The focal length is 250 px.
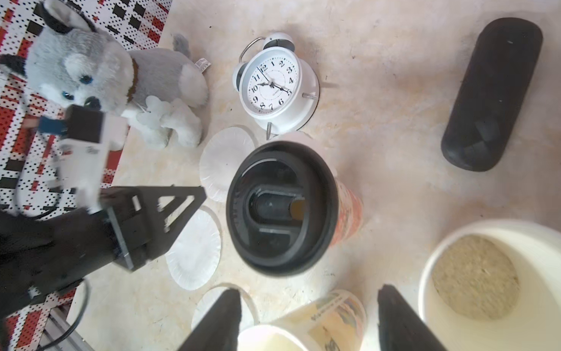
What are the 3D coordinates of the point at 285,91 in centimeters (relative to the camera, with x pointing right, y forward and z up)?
(0.9, 35.4, 11.0)

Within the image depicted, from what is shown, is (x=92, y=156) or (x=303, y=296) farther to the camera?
(x=303, y=296)

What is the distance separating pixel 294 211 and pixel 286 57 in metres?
0.266

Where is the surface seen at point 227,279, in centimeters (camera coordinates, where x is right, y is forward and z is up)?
(-7.8, 40.9, -14.8)

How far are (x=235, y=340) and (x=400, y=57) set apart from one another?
0.358 meters

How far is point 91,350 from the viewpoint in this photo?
0.532m

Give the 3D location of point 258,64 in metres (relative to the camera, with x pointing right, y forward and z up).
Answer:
(-0.031, 0.386, 0.158)

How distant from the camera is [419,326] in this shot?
70 mm

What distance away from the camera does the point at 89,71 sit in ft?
1.112

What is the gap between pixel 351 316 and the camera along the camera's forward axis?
25.7cm

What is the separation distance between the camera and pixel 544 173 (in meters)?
0.238

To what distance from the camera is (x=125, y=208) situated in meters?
0.246

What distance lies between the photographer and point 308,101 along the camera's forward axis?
36.3 centimetres

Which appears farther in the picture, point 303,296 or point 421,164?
point 303,296

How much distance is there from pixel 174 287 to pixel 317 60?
42.1 cm

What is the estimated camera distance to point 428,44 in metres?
0.312

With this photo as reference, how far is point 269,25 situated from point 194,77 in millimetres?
158

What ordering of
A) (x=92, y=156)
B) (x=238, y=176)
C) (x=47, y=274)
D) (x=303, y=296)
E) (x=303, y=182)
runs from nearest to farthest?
(x=303, y=182), (x=238, y=176), (x=47, y=274), (x=92, y=156), (x=303, y=296)

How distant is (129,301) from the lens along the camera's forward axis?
0.505m

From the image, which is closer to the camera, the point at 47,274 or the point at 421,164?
the point at 47,274

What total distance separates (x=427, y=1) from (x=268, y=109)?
0.848ft

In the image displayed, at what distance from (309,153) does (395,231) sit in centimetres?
18.9

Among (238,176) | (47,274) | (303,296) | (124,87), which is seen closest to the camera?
(238,176)
